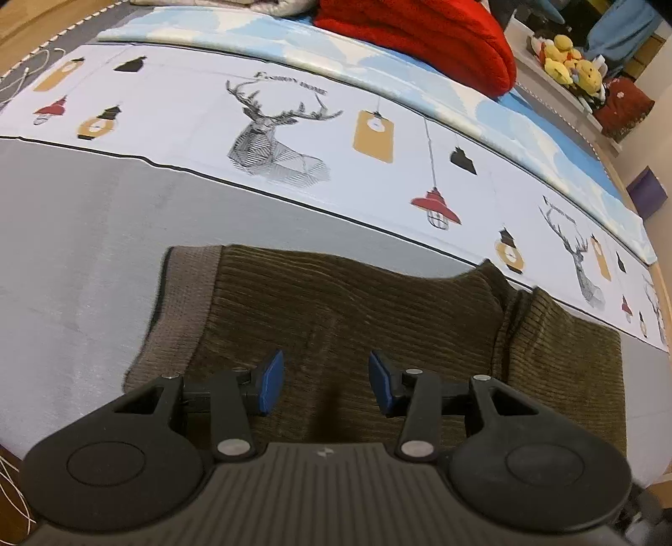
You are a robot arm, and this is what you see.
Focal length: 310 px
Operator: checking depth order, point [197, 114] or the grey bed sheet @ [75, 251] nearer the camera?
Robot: The grey bed sheet @ [75, 251].
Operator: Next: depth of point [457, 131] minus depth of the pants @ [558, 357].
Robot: ~236 millimetres.
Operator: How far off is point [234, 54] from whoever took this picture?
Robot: ~452 millimetres.
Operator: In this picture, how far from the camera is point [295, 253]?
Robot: ~252 millimetres.
